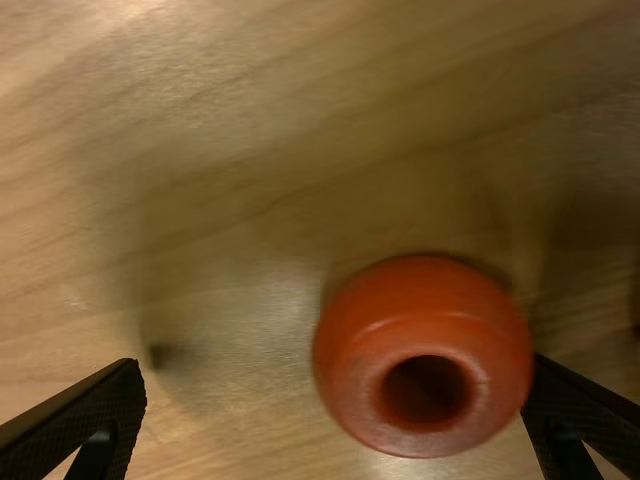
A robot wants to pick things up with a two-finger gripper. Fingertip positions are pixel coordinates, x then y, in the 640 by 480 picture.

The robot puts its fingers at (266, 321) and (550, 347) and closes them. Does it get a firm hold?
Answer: Yes

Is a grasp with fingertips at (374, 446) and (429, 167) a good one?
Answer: Yes

